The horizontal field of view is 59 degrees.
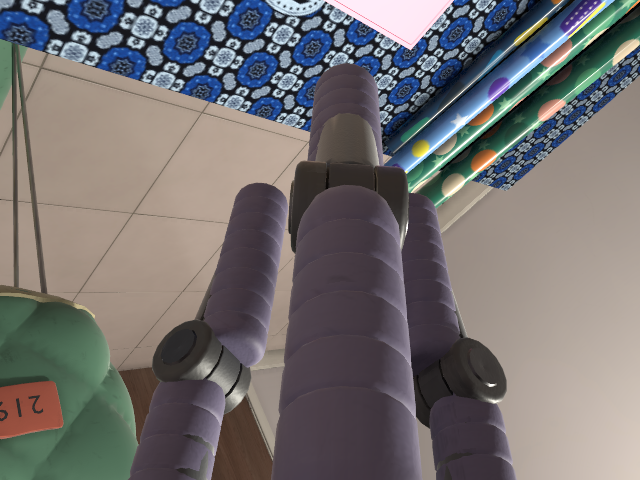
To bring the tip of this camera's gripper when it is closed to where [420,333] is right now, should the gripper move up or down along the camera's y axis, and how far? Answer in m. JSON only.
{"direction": "down", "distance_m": 0.027}

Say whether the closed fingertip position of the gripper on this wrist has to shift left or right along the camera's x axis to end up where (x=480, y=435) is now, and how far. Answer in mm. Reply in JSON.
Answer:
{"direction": "right", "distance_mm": 24}

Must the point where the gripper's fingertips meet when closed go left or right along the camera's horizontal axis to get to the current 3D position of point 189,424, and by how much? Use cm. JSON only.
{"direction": "left", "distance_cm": 2.7}

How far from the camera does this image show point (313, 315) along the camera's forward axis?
0.194 feet

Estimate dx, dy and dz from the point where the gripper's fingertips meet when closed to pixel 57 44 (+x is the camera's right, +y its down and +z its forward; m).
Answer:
(-0.159, -0.106, 0.201)

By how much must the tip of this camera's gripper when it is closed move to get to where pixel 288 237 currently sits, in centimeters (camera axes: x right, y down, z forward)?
(-12.6, -0.1, 204.8)

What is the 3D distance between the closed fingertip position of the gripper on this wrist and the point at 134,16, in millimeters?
269

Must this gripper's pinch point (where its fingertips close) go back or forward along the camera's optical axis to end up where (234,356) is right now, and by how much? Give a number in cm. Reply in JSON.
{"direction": "back", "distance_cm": 1.8}

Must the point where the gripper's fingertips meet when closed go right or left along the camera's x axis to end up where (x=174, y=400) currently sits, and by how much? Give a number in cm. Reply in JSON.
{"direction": "left", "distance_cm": 3.0}

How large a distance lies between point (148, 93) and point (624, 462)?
201.4 cm

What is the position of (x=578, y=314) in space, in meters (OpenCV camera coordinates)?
(0.993, 0.286, 2.161)

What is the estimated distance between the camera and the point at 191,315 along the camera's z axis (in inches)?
92.15

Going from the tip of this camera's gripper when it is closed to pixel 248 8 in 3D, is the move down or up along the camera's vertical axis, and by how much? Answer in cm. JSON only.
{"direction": "up", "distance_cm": 14.4}

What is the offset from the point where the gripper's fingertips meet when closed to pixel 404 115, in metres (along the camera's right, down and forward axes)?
(0.078, -0.113, 0.417)

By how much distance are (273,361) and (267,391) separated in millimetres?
194

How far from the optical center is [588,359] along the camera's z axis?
6.978 ft

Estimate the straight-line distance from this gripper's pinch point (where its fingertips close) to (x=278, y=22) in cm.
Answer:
29.8

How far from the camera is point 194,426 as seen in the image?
99 mm

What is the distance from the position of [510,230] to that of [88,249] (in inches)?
64.57

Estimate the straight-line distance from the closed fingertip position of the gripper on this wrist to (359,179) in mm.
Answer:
53
